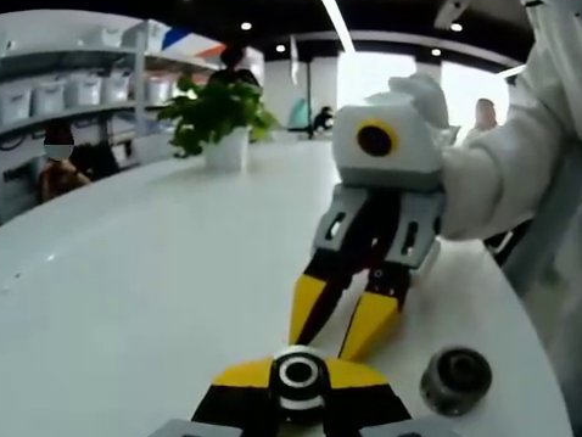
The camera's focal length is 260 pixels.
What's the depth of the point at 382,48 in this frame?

4.063 m

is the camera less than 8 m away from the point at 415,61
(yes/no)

Yes

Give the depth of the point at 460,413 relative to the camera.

0.085 m

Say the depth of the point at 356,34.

3.660 m

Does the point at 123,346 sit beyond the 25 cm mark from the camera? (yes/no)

No

